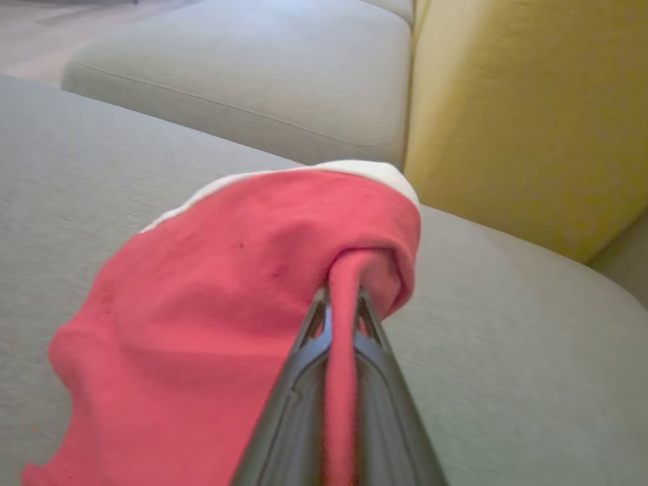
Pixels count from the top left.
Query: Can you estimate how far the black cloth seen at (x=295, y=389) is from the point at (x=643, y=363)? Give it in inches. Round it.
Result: This photo doesn't show any black cloth.
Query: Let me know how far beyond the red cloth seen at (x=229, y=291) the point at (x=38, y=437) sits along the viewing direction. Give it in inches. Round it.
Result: 1in
